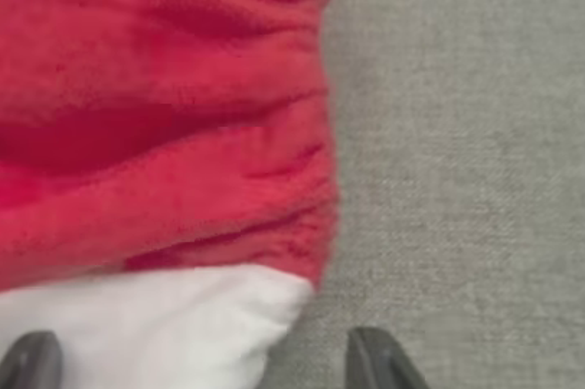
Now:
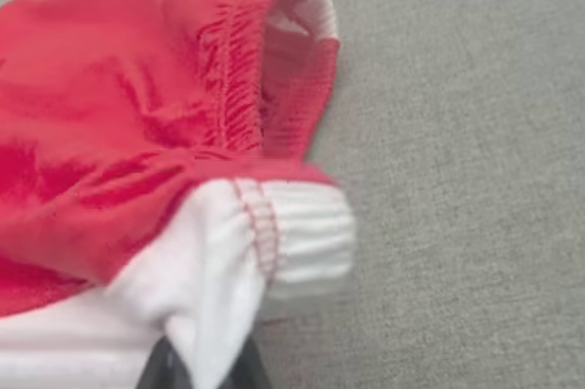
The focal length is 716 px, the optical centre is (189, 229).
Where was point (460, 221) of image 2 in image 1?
[443, 124]
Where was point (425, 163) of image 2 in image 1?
[407, 41]
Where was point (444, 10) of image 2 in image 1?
out of view
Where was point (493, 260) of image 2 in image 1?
[480, 184]
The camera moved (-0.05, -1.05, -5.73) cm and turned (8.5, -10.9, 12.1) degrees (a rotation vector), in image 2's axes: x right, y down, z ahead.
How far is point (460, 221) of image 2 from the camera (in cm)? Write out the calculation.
In image 1: (443, 124)
Lens distortion: small
With the camera's turn undone = (443, 124) rotated by (-8.5, 10.9, -12.1) degrees = (583, 157)
Parallax in x = 583 − 460 = 123 px
Pixels from centre = 583 − 189 = 394 px
Depth = (focal length × move right − pixels from centre × move ahead) ÷ parallax = (716 × (-0.05) − 394 × (-5.73)) ÷ 123 = (-35.8 − (-2257.62)) ÷ 123 = 2221.82 ÷ 123 = 18.1 cm
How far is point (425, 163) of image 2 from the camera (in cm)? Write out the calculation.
In image 1: (407, 41)
Lens distortion: small
With the camera's turn undone = (407, 41) rotated by (-8.5, 10.9, -12.1) degrees = (519, 84)
Parallax in x = 519 − 425 = 94 px
Pixels from centre = 519 − 189 = 330 px
Depth = (focal length × move right − pixels from centre × move ahead) ÷ parallax = (716 × (-0.05) − 330 × (-5.73)) ÷ 94 = (-35.8 − (-1890.9)) ÷ 94 = 1855.1 ÷ 94 = 19.7 cm
